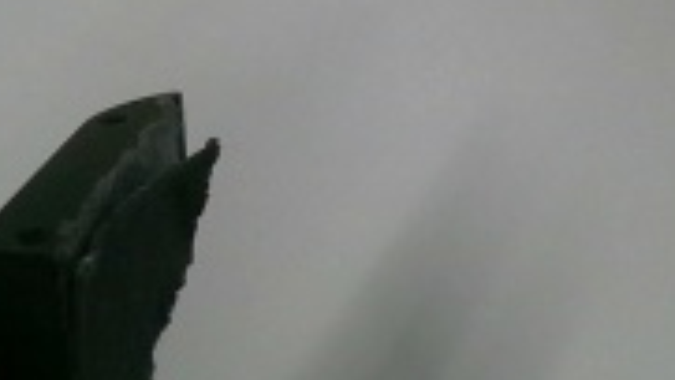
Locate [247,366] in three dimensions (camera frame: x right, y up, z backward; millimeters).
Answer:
(-18, -35, -169)

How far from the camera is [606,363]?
0.578 feet

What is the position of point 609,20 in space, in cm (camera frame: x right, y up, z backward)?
(7.8, 4.8, -22.3)

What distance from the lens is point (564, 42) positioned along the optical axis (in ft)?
0.713

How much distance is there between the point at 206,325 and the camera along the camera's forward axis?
172 mm

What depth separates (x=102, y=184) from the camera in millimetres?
79

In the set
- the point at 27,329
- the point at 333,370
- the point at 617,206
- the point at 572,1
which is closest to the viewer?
the point at 27,329

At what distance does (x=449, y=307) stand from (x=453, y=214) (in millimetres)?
23

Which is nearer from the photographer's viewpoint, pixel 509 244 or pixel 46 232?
pixel 46 232

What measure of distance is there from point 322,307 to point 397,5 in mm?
88

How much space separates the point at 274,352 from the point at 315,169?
44 millimetres

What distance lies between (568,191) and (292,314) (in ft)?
0.240

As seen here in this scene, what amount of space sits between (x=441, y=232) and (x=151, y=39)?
0.287ft

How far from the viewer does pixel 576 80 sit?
0.212 meters

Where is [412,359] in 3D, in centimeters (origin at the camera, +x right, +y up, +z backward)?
(1.6, -3.5, -17.3)

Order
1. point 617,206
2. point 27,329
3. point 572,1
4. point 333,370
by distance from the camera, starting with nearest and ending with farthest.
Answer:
1. point 27,329
2. point 333,370
3. point 617,206
4. point 572,1

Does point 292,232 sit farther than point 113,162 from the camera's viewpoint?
Yes

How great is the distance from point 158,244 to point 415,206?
10.7 cm

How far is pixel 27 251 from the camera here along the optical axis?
6.9 centimetres

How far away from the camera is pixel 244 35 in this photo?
0.208m

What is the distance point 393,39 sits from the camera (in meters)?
0.212

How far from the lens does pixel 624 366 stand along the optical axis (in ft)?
0.579
